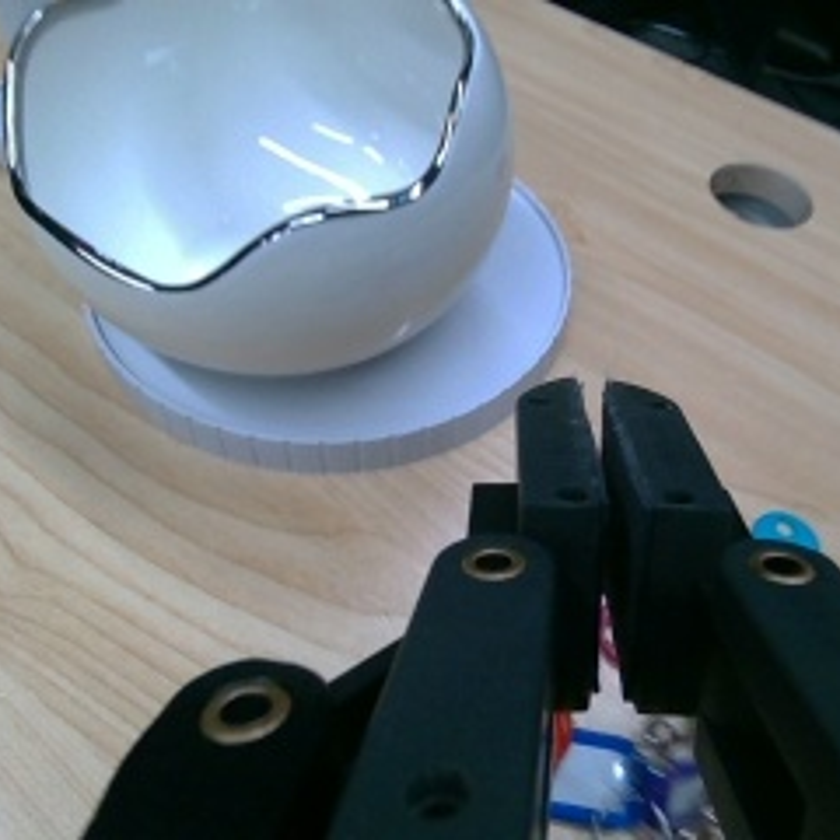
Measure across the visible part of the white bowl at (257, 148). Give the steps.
Actual span ~ 12.6 cm
Opposite edges: (15, 187), (509, 187)
Apparent span = 509 - 15 = 494 px
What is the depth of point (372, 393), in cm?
23.7
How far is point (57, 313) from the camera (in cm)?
25.9
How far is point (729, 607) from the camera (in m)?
0.069
